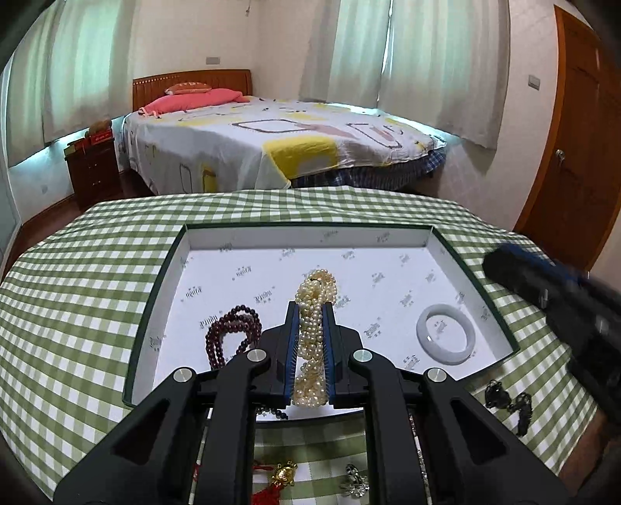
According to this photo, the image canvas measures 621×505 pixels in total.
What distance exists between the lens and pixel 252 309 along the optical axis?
0.679 ft

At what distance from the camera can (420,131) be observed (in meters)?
1.40

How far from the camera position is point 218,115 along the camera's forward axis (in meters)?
0.92

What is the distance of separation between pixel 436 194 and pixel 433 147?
420 millimetres

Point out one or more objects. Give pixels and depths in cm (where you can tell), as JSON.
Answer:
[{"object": "bed", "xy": [272, 155], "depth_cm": 44.7}, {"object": "shallow white-lined box lid", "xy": [446, 249], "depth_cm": 28.0}, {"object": "dark red bead string", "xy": [229, 334]}, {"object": "silver brooch", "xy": [355, 486]}, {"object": "table", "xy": [70, 295]}, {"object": "pearl necklace", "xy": [314, 307]}]

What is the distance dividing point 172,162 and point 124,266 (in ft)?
2.19

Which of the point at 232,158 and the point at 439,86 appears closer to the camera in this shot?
the point at 232,158

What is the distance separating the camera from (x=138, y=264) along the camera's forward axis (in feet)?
0.80

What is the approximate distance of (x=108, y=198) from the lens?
1385 millimetres

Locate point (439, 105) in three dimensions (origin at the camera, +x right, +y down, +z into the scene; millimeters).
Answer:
(832, -939, 1168)

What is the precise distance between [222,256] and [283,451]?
0.708 feet

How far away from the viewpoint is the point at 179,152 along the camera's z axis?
675mm

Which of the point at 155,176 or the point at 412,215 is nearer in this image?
the point at 412,215

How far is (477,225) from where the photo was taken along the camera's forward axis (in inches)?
18.35

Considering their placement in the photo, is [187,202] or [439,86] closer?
[187,202]

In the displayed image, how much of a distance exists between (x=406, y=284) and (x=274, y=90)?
259.1 centimetres

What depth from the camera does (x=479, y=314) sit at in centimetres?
21.3

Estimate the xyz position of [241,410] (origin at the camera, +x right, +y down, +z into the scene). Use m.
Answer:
(-0.019, 0.044, 0.053)
